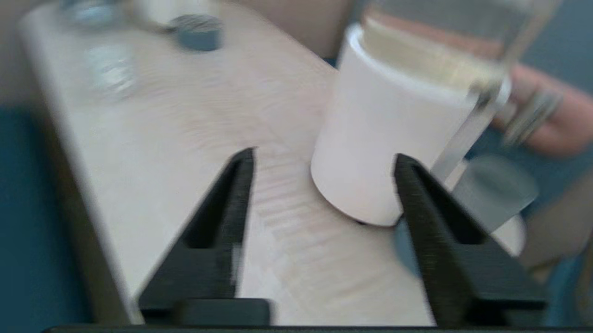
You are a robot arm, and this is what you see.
Say the depth of pixel (398, 117). In cm, please. Roughly is fine. Return JSON.

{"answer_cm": 35}

What's the distance to pixel (396, 312) from the camera position (cm)? Roughly is fine. Return JSON.

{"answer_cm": 39}

Is pixel (399, 54) more than 80 cm from where the picture was taken? Return JSON.

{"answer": false}

What distance separates pixel (258, 292) from the camera (cm)? Roughly is fine. Return JSON.

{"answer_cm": 38}

Is the camera closer to pixel (336, 192) than to pixel (423, 52)? Return JSON.

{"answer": false}

